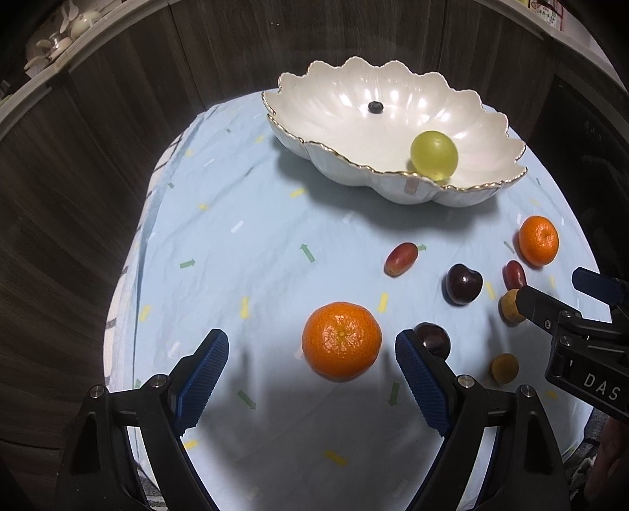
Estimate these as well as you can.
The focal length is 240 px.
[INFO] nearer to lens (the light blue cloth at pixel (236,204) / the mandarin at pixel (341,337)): the mandarin
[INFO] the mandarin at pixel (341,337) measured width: 45 mm
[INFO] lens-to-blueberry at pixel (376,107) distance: 267 mm
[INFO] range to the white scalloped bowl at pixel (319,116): 262 mm
